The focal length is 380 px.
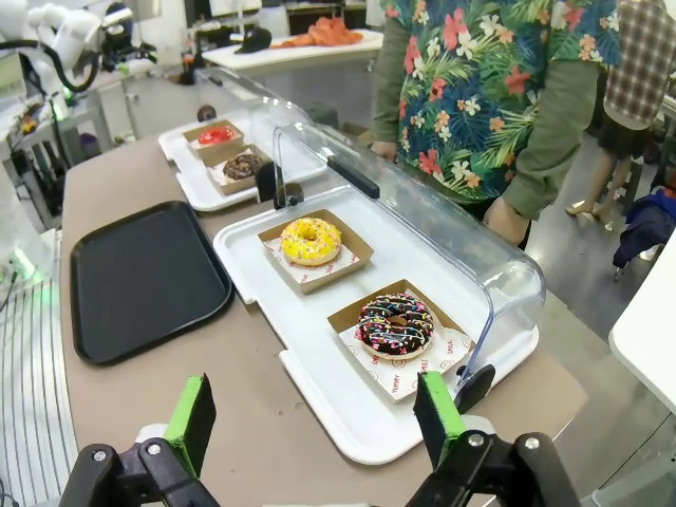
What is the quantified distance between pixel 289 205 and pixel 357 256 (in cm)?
17.0

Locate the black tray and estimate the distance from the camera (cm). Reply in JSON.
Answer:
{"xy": [142, 279], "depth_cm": 57.3}

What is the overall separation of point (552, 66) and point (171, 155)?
0.83 metres

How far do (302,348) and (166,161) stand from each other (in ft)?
2.19

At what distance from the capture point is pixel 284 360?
43.3 centimetres

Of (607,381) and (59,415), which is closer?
(59,415)

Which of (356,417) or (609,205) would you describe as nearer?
(356,417)

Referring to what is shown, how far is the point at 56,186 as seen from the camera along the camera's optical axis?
7.110 feet

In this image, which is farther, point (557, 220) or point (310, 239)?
point (557, 220)

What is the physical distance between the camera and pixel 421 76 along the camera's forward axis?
68.6cm

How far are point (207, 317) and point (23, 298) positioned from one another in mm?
648

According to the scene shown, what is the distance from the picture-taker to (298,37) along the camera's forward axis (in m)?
1.69

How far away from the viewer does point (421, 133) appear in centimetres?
74.7

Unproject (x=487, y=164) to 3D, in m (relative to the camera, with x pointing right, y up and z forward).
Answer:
(0.281, 0.183, 0.671)

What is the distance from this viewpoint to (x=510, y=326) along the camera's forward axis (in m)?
0.37

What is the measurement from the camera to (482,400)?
40.9cm

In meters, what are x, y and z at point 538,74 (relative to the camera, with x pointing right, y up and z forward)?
(0.336, 0.314, 0.530)

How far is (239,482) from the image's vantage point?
0.35 meters
